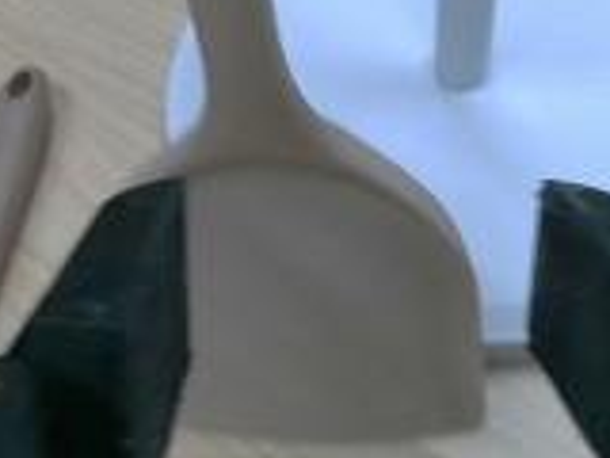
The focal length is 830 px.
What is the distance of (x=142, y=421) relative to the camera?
0.260 ft

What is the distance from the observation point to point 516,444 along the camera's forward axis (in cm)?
23.0

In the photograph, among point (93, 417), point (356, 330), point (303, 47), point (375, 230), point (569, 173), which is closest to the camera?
point (93, 417)

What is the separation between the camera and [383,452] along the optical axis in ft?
0.758

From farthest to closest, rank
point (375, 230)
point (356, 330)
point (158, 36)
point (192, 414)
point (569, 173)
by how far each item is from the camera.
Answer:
point (158, 36)
point (569, 173)
point (192, 414)
point (356, 330)
point (375, 230)

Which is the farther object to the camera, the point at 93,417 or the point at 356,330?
the point at 356,330

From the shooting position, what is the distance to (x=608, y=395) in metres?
0.082

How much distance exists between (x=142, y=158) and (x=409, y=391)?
13.2cm

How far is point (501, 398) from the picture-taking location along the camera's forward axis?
236 mm

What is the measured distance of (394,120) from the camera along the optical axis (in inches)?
11.04

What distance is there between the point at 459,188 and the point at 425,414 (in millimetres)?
75

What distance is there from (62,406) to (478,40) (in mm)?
220

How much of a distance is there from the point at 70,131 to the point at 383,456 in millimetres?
164

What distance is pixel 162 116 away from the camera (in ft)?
0.999

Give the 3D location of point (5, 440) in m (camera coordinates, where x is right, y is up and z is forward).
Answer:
(-0.023, -0.016, 0.063)

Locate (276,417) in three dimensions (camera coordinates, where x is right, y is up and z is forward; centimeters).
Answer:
(-0.8, -5.1, 22.6)

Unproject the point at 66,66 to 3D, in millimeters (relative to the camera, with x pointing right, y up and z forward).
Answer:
(-94, 64, 322)

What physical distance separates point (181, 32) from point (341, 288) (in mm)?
172

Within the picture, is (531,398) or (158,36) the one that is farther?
(158,36)

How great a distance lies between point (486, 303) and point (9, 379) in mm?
188

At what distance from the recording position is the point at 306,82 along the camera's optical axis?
0.964ft

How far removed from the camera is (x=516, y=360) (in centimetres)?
24.1

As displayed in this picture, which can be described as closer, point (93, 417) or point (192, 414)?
point (93, 417)
